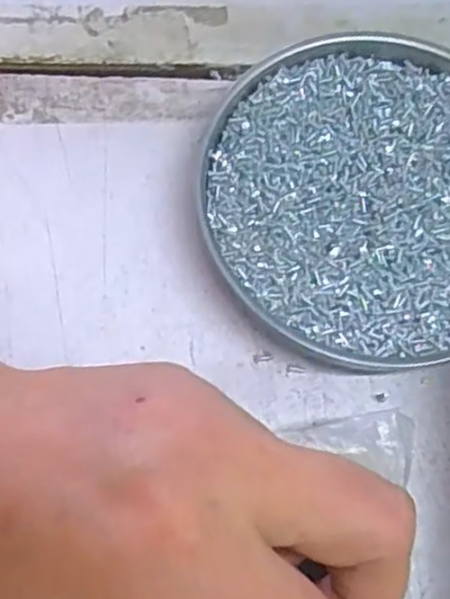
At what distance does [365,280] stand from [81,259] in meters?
0.111

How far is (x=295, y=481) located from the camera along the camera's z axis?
152 millimetres

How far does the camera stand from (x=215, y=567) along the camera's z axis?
13.6cm

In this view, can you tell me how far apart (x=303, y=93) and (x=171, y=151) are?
0.058 meters

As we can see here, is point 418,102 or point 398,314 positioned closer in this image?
point 398,314

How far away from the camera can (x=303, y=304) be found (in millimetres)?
265

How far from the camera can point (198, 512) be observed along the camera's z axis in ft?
0.454

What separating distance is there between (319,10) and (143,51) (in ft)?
0.263

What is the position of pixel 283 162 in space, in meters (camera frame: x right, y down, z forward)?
(0.023, -0.054, 0.284)

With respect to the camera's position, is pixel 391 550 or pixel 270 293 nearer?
pixel 391 550

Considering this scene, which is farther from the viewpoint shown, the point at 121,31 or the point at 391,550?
the point at 121,31

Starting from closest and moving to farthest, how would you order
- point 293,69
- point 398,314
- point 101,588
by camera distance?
1. point 101,588
2. point 398,314
3. point 293,69

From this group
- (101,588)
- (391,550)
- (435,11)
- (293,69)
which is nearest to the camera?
(101,588)

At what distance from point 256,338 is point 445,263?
77 millimetres

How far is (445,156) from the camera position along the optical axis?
0.286m

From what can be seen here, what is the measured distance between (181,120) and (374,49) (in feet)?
0.278

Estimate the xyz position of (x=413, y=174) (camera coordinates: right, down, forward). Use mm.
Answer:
(75, -49, 286)

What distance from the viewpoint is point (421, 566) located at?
24.5 cm

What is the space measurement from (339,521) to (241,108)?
182 millimetres

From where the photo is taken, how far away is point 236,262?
0.269m

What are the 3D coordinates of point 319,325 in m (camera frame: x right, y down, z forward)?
(0.035, 0.009, 0.262)

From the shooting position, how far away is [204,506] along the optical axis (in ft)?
0.458

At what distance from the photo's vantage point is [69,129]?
0.305 metres
